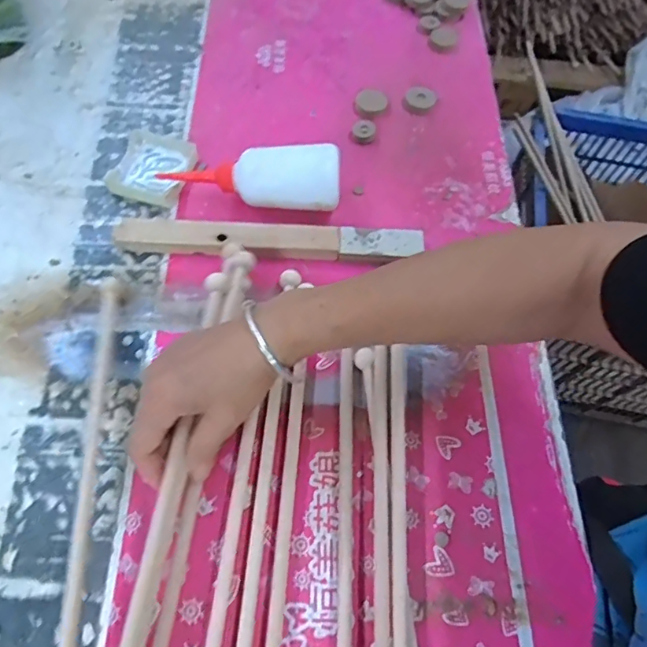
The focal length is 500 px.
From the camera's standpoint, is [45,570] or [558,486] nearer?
[45,570]

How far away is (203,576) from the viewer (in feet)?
1.20

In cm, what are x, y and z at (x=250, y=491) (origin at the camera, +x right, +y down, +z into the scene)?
(-5.7, 13.1, 38.9)

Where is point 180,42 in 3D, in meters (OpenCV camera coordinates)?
(-0.175, -0.343, 0.609)

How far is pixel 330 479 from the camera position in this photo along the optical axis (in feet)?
1.30

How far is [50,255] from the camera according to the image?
475 millimetres

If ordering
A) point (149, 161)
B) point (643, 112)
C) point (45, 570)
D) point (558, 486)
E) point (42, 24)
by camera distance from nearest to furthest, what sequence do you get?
1. point (45, 570)
2. point (558, 486)
3. point (149, 161)
4. point (42, 24)
5. point (643, 112)

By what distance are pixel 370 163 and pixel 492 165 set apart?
13.3 centimetres

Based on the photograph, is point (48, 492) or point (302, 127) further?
point (302, 127)

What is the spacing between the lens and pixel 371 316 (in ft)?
1.07

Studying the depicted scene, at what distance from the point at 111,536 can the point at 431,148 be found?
486 millimetres

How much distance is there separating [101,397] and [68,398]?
0.03 m

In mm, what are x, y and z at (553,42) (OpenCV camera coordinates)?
(628, -765, 1358)

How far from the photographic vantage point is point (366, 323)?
329 millimetres

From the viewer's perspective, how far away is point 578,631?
35.1 centimetres

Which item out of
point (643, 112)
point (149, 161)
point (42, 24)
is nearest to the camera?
point (149, 161)

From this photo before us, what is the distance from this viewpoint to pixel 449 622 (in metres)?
0.35

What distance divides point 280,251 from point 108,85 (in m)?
0.31

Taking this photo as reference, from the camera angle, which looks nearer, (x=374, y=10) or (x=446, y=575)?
(x=446, y=575)

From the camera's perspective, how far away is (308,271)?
1.556 ft

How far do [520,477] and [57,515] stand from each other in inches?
14.28

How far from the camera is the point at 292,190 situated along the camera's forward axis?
1.586ft

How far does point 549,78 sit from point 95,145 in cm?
137.4
